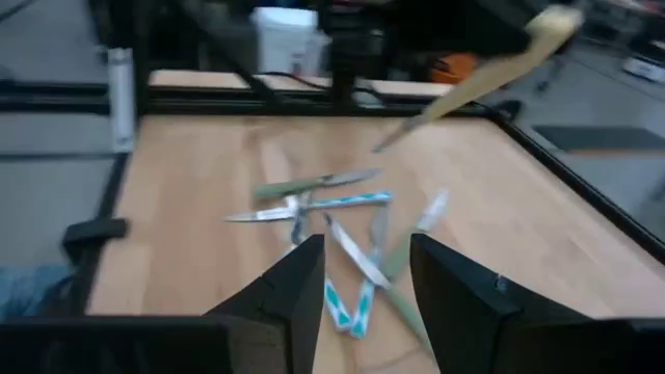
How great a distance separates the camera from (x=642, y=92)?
4020 millimetres

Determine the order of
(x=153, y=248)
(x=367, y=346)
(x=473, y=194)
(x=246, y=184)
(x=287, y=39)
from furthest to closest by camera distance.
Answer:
(x=287, y=39) > (x=473, y=194) > (x=246, y=184) > (x=153, y=248) > (x=367, y=346)

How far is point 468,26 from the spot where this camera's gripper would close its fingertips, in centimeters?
13.9

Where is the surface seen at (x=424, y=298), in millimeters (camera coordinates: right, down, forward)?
(24, 31, 93)

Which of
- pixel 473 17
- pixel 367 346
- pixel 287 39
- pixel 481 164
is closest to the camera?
pixel 473 17

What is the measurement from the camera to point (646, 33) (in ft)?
13.717

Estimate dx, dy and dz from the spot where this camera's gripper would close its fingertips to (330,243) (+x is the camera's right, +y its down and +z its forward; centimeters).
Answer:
(-1.6, 5.0, 30.2)

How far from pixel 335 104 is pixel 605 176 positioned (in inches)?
104.09

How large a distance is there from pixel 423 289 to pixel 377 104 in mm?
634

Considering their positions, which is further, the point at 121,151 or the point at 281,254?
the point at 121,151

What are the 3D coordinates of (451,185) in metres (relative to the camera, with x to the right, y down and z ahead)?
(0.188, -0.003, 0.547)

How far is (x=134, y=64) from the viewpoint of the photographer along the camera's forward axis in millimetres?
508

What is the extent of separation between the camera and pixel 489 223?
1.605 ft

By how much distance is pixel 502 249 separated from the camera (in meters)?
0.451

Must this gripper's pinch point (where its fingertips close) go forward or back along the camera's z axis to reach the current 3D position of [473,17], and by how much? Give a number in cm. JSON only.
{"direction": "forward", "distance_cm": 6.6}

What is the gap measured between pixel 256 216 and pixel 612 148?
3.415 m

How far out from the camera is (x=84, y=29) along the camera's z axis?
9.781 feet

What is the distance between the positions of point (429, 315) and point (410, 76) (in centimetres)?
316.6

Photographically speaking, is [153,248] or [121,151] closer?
[153,248]

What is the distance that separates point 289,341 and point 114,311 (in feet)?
1.066

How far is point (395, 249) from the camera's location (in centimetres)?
41.9

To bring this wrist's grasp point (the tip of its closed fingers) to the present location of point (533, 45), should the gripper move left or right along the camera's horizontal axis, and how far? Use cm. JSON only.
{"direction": "right", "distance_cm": 9.0}

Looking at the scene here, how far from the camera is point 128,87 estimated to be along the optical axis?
1.611 ft

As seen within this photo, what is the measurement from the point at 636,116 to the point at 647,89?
43.59 inches

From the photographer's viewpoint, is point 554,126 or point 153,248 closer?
point 153,248

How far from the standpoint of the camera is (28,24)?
112.93 inches

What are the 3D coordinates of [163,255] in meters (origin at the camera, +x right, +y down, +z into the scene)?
(-0.185, 0.073, 0.360)
